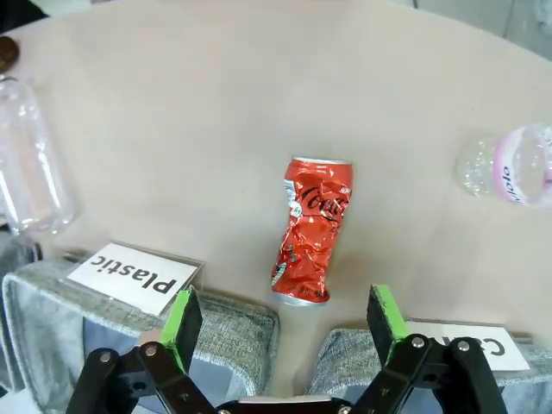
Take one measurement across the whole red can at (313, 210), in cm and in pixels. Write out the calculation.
Physical size ≈ 11.3 cm
Edge pixels: (301, 302), (321, 160)
Size in pixels = √((321 − 301)² + (302 − 160)²) = 143 px
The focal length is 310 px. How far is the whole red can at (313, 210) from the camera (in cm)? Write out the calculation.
Distance = focal length × physical size ÷ size in pixels = 310 × 11.3 ÷ 143 = 24.5 cm
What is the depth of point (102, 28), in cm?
30.3
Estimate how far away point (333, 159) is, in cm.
27.6
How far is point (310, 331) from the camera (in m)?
0.292
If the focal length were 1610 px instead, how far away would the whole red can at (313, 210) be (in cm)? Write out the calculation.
Distance = focal length × physical size ÷ size in pixels = 1610 × 11.3 ÷ 143 = 127.2 cm
